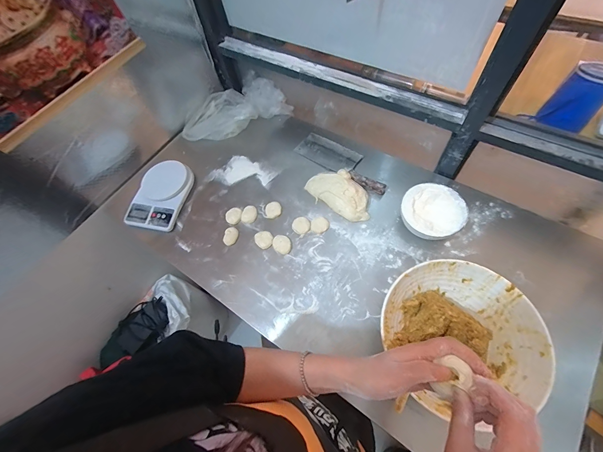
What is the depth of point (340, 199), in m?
0.70
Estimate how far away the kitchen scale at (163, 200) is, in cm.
79.9
